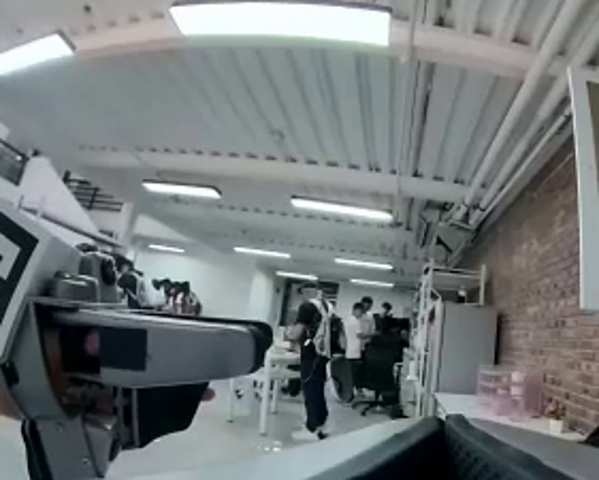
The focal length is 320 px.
Need to know if pixel column 487, row 252 is further from the camera than pixel column 299, row 227.
A. Yes B. No
=> B
Is the gap between the camera and pixel column 357, row 169 smaller than 8.6 m?
A. No B. Yes
=> B
How far is pixel column 314, row 114 from where the picture was taken?
A. 0.82 m B. 1.31 m C. 2.09 m D. 3.33 m
=> D
Determine whether pixel column 207, row 26 is positioned farther from the camera than pixel column 446, row 382.
A. Yes B. No
=> B
